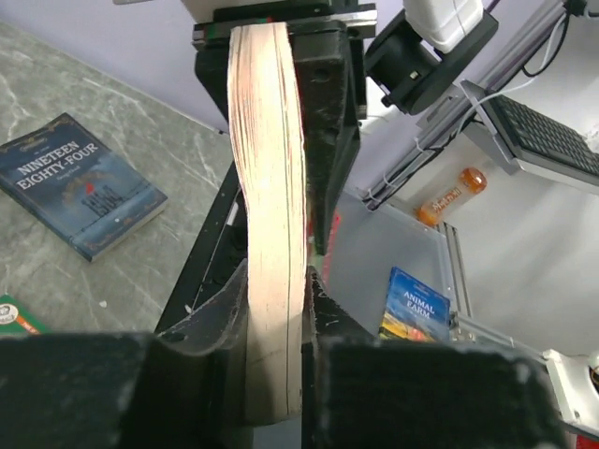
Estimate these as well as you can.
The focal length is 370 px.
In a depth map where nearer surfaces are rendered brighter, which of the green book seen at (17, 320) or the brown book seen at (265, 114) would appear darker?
the green book
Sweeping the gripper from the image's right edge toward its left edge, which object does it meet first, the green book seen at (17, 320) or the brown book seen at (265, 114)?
the brown book
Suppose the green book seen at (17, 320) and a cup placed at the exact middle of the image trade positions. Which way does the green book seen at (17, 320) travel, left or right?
right
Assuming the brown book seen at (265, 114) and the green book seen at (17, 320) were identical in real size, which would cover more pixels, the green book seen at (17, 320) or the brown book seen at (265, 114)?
the brown book
